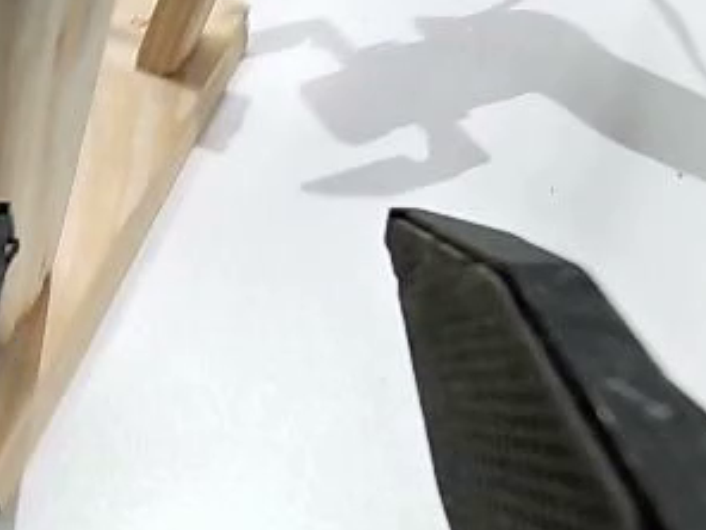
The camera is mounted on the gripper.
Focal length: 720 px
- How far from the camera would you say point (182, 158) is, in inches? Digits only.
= 11.3
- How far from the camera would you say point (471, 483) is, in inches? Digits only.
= 3.1
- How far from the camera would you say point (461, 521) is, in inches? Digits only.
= 3.3
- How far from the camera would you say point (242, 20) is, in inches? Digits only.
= 12.7
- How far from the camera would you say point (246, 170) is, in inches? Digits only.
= 11.9
